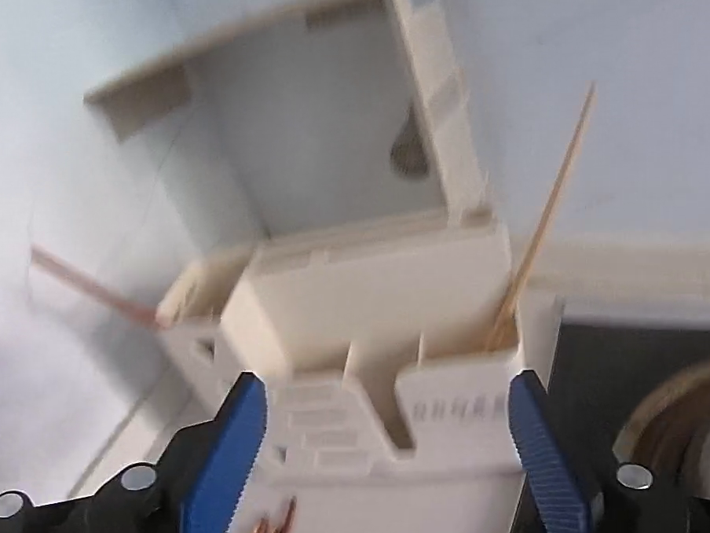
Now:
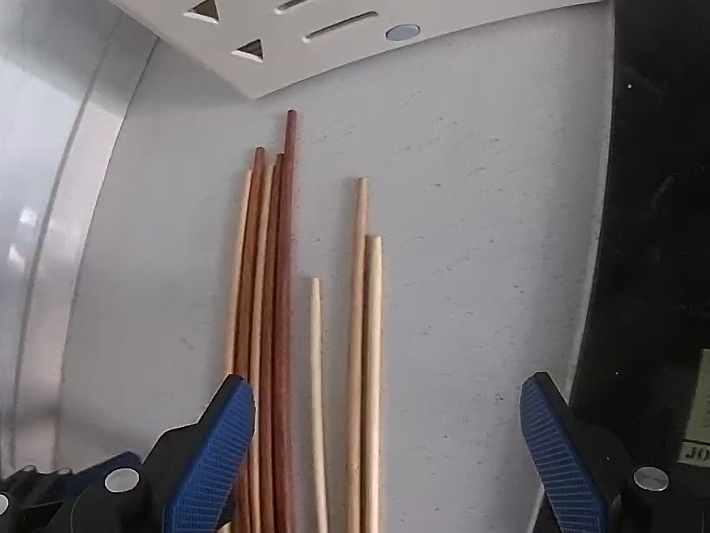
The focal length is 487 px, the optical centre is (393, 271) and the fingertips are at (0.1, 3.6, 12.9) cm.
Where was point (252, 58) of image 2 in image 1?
[278, 463]
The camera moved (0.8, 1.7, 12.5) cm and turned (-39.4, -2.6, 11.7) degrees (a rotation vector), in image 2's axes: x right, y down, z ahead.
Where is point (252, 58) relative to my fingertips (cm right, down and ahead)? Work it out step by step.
Same point in image 1: (278, 463)
Lens distortion: too large to triangulate
Depth ≈ 22.3 cm
Right of the camera ≈ -7.2 cm
Down from the camera ≈ -10.8 cm
From the fingertips = (right, down, depth) − fingertips = (-7.2, -10.8, 22.3) − (0.1, 3.6, 12.9) = (-7.3, -14.4, 9.4) cm
Between the fingers? no
